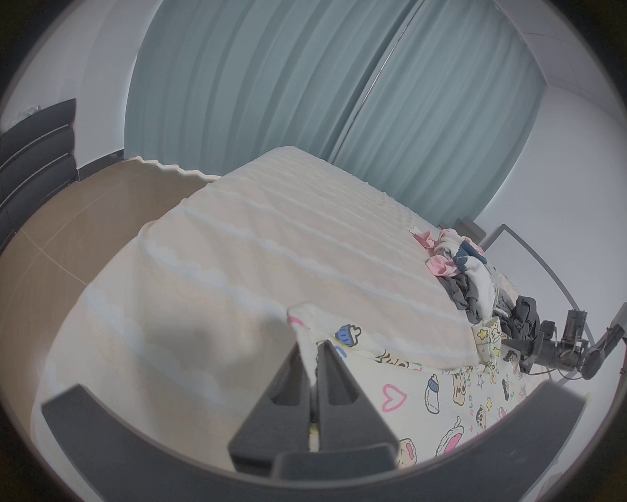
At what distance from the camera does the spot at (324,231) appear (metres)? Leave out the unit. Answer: 0.284
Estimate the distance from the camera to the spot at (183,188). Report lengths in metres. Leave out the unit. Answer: 0.906
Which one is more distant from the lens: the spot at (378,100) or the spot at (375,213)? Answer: spot at (378,100)
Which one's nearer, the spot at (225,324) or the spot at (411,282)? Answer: spot at (225,324)
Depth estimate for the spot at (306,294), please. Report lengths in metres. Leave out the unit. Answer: 0.170
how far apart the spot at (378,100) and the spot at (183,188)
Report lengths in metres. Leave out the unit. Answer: 1.377
